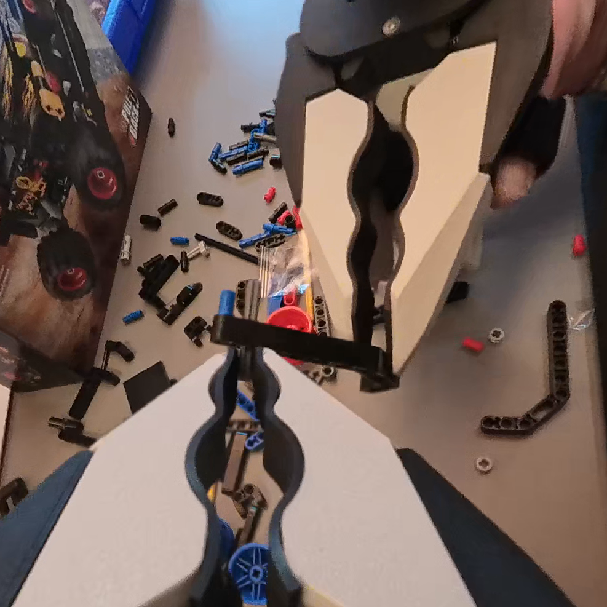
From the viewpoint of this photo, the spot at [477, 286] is 30.3 cm away.
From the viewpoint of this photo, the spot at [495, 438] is 25.5 cm away.
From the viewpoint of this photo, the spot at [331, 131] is 19.6 cm away.
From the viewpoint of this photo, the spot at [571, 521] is 22.7 cm away.
